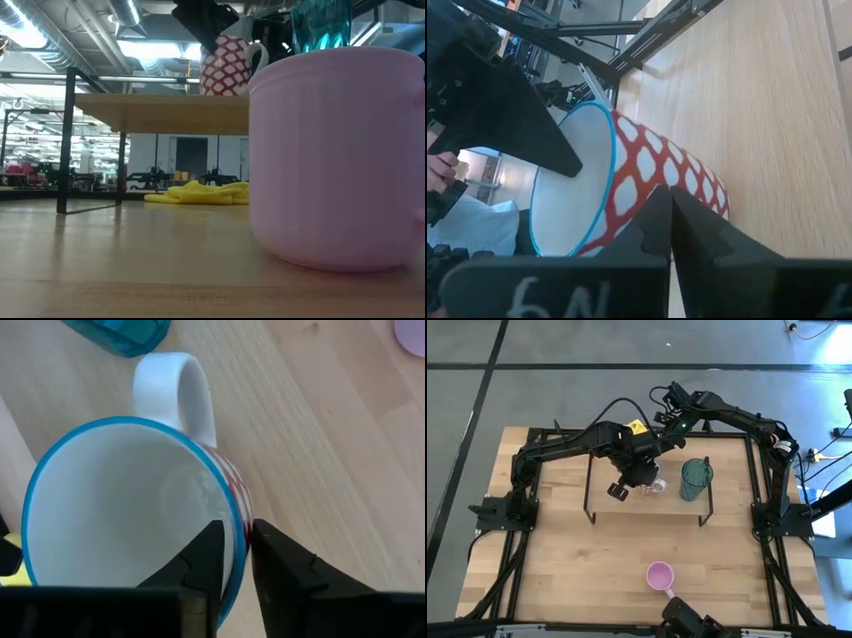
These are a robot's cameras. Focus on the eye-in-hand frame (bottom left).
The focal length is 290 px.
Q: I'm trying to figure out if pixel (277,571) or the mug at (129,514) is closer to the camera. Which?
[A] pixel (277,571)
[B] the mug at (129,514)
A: A
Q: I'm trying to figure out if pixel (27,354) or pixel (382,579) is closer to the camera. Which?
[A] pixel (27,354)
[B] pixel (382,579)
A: B
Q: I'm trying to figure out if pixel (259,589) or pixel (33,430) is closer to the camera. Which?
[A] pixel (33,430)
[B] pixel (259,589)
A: B
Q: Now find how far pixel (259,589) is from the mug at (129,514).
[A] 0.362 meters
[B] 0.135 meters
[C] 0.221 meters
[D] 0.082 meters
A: D
